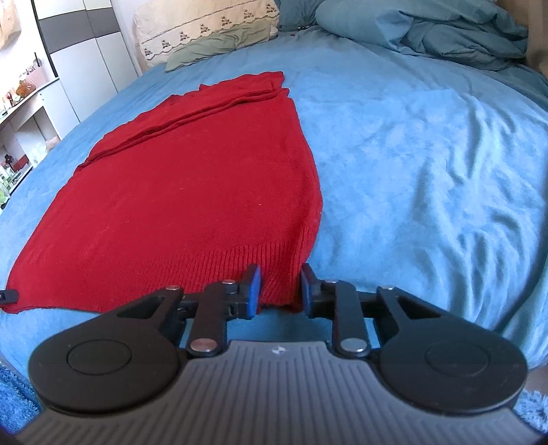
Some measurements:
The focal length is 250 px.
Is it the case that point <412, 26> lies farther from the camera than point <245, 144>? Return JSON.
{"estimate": true}
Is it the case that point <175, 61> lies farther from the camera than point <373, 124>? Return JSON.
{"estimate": true}
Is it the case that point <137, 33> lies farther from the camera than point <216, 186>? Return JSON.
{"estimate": true}
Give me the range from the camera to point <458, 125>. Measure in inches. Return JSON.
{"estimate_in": 9.9}
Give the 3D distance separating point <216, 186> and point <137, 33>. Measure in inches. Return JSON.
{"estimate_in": 75.1}
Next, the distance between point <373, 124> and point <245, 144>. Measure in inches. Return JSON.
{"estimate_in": 6.3}
